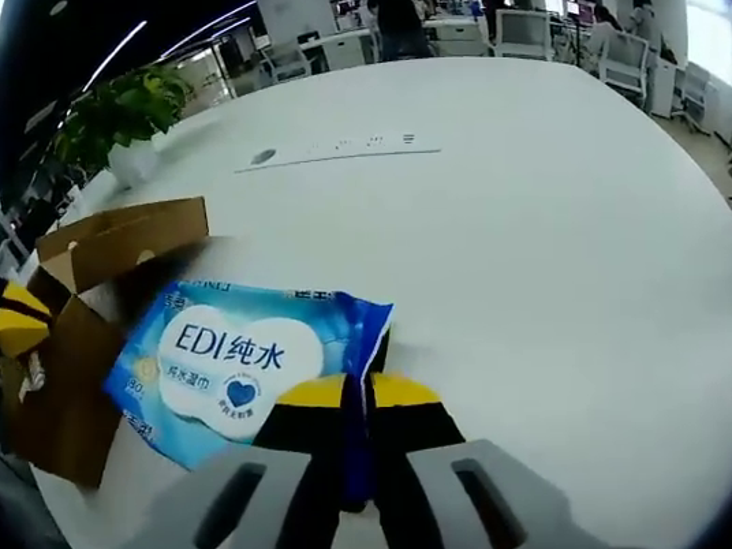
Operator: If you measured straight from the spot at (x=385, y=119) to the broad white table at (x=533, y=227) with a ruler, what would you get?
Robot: 281 millimetres.
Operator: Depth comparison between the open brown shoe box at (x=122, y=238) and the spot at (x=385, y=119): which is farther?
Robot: The spot at (x=385, y=119).
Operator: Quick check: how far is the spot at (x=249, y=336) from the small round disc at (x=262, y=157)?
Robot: 328 millimetres.
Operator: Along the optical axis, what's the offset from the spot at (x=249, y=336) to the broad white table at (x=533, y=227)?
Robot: 52 millimetres.
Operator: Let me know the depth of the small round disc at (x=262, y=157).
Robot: 382 millimetres.
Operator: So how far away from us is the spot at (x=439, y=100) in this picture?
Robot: 393 millimetres.
